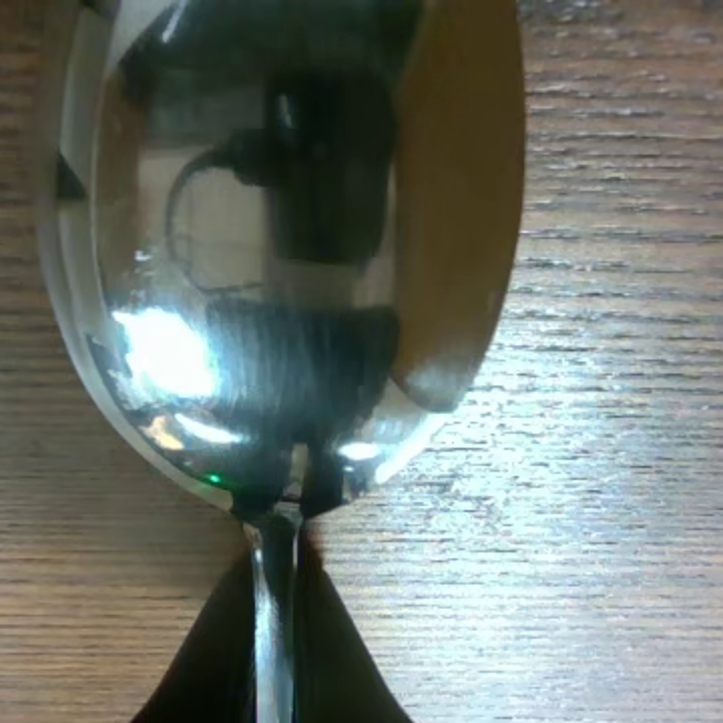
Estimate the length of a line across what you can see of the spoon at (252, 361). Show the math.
Physical span: about 4.5 cm
Opposite edges: (75, 361), (478, 361)
Apparent span = 478 - 75 = 403 px
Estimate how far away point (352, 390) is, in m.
0.070
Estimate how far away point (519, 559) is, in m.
0.094
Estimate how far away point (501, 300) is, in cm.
7.0
